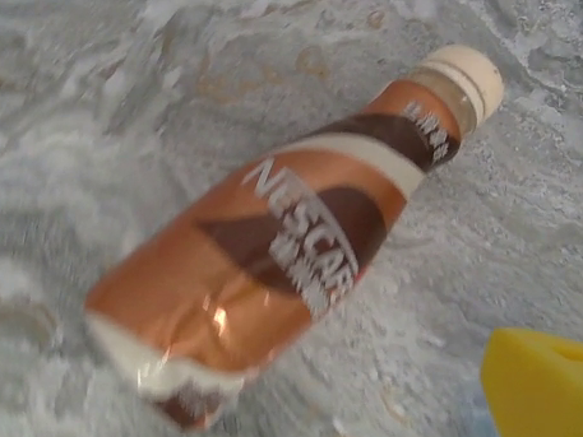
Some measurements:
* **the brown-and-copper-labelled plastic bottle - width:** 5.0 cm
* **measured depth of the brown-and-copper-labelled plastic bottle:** 14.1 cm
